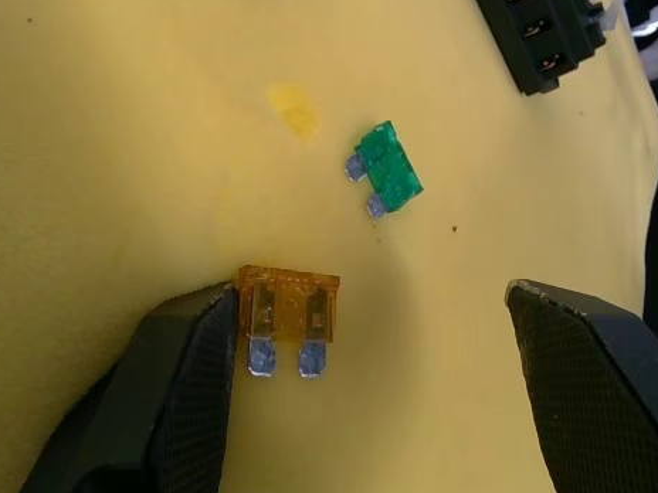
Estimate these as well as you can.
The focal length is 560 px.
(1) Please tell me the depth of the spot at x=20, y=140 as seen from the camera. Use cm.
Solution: Roughly 7.4cm from the viewpoint.
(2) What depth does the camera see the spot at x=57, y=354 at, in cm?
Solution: The camera is 7.3cm from the spot at x=57, y=354.
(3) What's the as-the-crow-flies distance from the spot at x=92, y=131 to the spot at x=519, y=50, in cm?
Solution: approx 19.7cm
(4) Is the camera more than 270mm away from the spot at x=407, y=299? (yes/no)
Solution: no
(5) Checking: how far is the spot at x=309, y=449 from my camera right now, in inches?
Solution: Depth: 3.9in.
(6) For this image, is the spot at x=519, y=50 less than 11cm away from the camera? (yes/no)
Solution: no
